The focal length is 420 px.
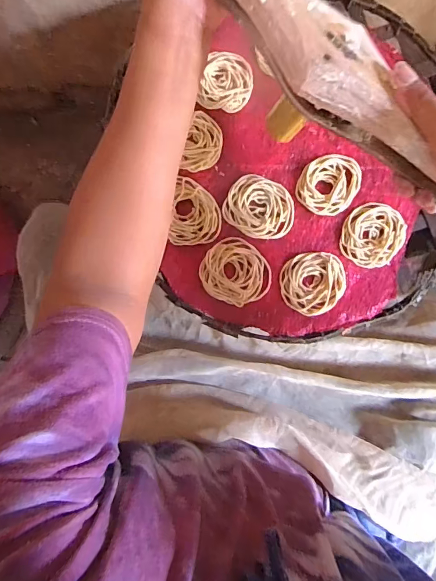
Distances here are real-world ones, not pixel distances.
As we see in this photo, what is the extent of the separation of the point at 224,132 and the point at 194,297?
0.621ft

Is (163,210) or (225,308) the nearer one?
(163,210)

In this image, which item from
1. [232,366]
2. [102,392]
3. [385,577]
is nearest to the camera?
[102,392]

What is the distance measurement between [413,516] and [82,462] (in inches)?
17.64

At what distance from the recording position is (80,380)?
267 millimetres

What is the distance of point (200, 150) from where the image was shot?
465 mm

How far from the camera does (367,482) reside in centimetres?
50.0

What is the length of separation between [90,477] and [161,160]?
23.6 cm

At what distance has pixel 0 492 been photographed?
0.661 feet

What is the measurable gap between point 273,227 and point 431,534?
1.408 ft

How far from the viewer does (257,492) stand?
356mm

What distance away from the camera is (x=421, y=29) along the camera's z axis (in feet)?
1.969

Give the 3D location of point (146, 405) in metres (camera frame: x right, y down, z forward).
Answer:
(-0.084, 0.135, 0.492)

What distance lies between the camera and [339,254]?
1.533 ft

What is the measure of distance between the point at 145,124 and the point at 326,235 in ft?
0.776

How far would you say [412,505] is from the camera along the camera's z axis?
507mm

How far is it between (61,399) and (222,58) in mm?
405

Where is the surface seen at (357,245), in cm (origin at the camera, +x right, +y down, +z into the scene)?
(15.5, -5.0, 46.7)

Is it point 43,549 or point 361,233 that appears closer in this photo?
point 43,549

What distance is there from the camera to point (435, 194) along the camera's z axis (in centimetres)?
35.6

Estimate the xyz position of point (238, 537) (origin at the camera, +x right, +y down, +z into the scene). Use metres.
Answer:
(0.014, 0.169, 0.289)

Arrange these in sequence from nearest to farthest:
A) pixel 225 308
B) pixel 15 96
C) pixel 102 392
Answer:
pixel 102 392 < pixel 225 308 < pixel 15 96

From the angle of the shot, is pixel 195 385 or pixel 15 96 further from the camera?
pixel 15 96
